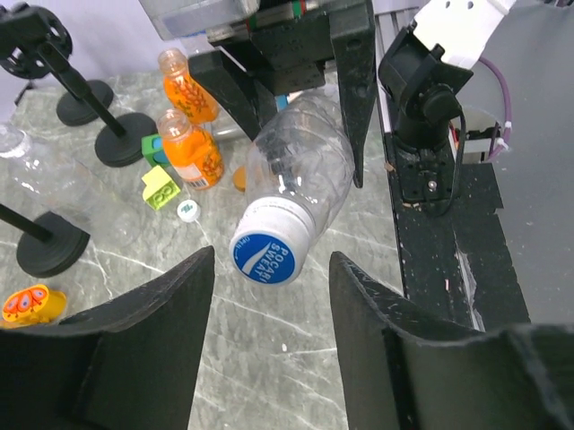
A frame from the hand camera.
(1) Leaving out the nearer of the small orange bottle at x=188, y=98 and the cap at x=273, y=236 to the camera, is the cap at x=273, y=236 the one left?
Solution: No.
(2) Turn the image a quarter turn anticlockwise: which of the yellow-green block at x=160, y=190 or the small orange bottle at x=188, y=98 is then nearer the left-hand edge?
Solution: The small orange bottle.
(3) A hand sweeping in sideways from the left side of the frame would come level with which one first, the yellow-green block at x=160, y=190 or the cap at x=273, y=236?
Solution: The yellow-green block.
(4) If the yellow-green block at x=160, y=190 and the cap at x=273, y=236 got mixed up and traded places, where would the yellow-green block at x=160, y=190 sit relative to the cap at x=273, y=236 afterward, left or right?
Solution: Right.
(5) Lowering the maximum range of a depth filter until one of the cap at x=273, y=236 or the small orange bottle at x=188, y=98 is dropped, which goes first?
Solution: The small orange bottle.
(6) Of the gripper's left or right sides in the wrist camera view, which one has the small orange bottle at x=188, y=98?
Solution: Left.
